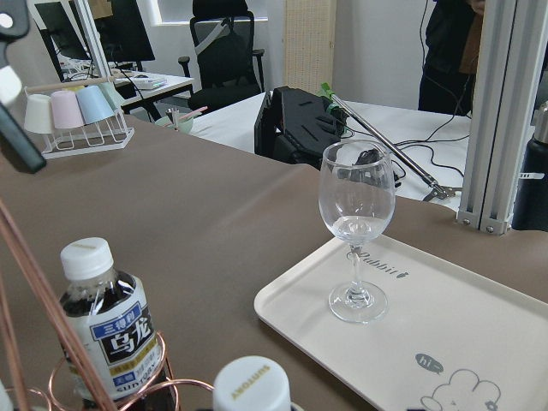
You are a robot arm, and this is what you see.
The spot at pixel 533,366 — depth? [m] The spot at pixel 533,366 sits about 0.382 m away.
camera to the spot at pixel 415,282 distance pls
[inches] 19.6 in.
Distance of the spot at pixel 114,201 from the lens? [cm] Approximately 79.6 cm.
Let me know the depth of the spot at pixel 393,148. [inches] The camera is 39.0 in from the spot at pixel 393,148.
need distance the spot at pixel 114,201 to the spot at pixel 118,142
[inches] Looks like 13.4 in.
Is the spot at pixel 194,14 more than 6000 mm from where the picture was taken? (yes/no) no
